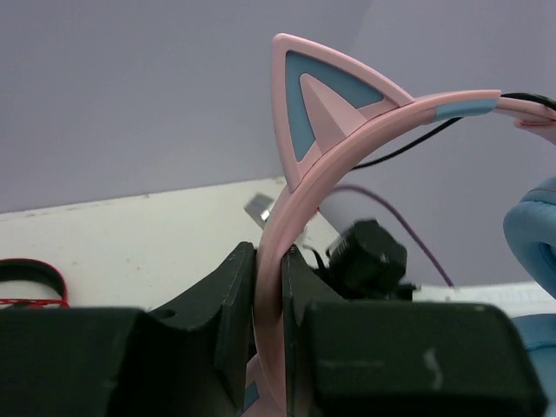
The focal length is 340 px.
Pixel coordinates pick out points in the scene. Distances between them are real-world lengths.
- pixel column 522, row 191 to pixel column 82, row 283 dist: 828 millimetres
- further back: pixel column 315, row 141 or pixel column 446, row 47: pixel column 446, row 47
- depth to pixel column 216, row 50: 674 millimetres
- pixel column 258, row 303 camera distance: 132 millimetres
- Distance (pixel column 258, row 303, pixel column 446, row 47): 776 millimetres
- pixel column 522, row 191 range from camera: 644 millimetres
